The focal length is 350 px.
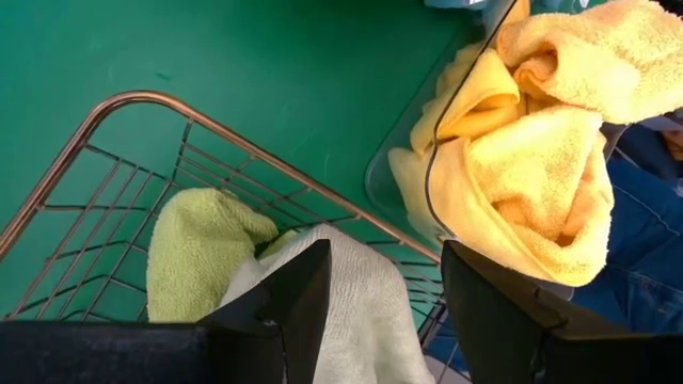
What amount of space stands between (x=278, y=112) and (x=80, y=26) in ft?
0.45

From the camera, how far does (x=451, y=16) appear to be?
342 mm

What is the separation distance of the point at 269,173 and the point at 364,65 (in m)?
0.13

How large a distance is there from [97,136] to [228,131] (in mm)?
144

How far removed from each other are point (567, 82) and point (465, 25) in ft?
0.50

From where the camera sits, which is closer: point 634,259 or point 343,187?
point 343,187

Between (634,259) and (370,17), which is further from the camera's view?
(634,259)

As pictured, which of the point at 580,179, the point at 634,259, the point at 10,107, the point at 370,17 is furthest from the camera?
the point at 634,259

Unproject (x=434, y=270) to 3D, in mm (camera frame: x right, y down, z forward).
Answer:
(92, 77, 353)

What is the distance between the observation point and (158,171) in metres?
0.25

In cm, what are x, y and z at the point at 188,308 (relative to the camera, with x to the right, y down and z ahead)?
(-9.7, 7.0, 21.3)

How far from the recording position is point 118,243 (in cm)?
23.8

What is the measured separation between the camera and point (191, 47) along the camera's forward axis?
0.25 metres

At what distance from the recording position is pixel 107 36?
0.754 feet

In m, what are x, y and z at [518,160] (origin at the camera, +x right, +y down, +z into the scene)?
(0.125, -0.025, 0.248)

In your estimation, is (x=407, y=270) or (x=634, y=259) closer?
(x=407, y=270)

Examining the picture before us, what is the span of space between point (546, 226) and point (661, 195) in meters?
0.53

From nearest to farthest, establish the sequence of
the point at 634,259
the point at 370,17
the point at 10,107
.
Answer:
the point at 10,107 < the point at 370,17 < the point at 634,259

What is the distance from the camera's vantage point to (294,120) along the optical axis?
11.18 inches

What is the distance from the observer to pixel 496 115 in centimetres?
24.4

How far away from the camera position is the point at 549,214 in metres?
0.25

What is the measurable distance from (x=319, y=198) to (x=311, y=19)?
150 mm

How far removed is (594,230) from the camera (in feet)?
0.73
